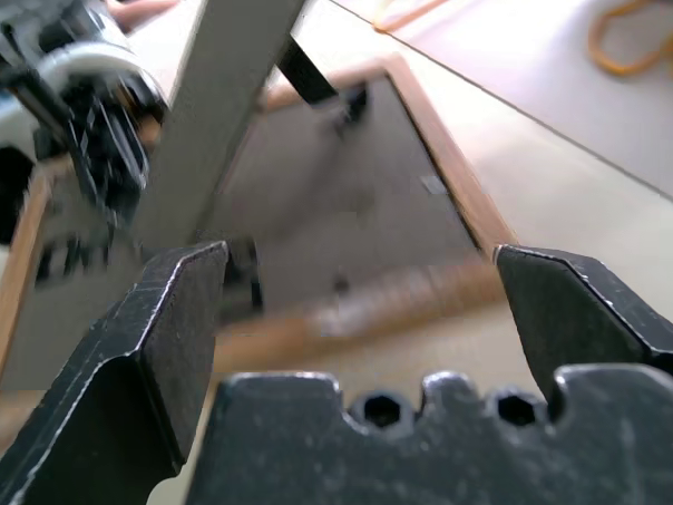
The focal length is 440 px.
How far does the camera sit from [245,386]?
53 mm

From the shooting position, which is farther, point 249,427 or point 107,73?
point 107,73

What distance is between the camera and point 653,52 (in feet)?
0.790

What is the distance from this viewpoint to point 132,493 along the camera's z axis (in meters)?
0.062

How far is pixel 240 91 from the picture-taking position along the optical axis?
0.124 metres

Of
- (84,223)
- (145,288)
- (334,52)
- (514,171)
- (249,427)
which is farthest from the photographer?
(334,52)

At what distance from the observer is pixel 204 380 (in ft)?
0.278

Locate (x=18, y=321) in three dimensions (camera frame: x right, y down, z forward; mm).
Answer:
(-114, 25, 156)

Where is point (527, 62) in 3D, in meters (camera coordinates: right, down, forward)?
(0.120, -0.119, 0.272)

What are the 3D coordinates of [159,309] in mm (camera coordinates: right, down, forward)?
(-26, 8, 65)

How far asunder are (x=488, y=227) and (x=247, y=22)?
4.35 inches

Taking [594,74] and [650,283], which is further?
[594,74]

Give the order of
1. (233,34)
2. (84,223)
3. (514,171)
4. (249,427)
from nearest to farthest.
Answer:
(249,427) < (233,34) < (84,223) < (514,171)

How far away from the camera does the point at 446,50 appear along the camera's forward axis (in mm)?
308

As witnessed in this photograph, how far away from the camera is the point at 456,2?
1.129 ft

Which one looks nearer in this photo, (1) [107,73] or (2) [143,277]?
(2) [143,277]

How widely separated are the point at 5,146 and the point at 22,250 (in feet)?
0.201

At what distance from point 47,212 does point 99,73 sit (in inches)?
2.67

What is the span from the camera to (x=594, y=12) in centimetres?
27.9

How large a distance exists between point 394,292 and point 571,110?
161 mm

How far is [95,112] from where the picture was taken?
180 millimetres

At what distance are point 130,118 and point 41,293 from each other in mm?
80

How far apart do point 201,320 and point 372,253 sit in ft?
0.312
